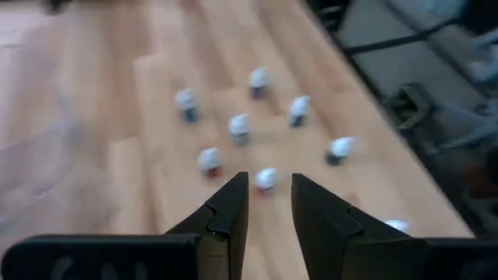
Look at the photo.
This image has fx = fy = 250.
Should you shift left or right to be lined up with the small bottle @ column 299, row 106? right
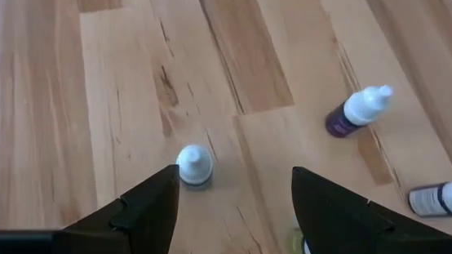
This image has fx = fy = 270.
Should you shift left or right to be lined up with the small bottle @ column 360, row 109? right
